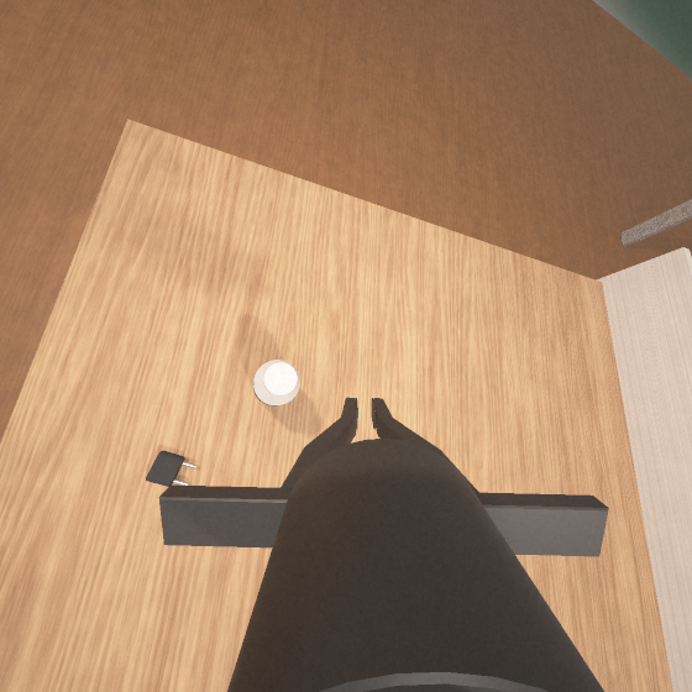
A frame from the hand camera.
Input: Estimate how far from the lens the bottle @ 276,383 is. Reply in plain English.
Output: Relative to the camera, the bottle @ 276,383 sits at a depth of 24.7 centimetres.
Input: depth of pixel 19,73
Reply in plain English.
Output: Pixel 19,73 is at a depth of 90.5 centimetres.
Input: Kindly provide the distance between the bottle @ 276,383 and the plug @ 167,468. Reply in plain English.
Output: The vector from the bottle @ 276,383 to the plug @ 167,468 has a length of 16.8 centimetres.
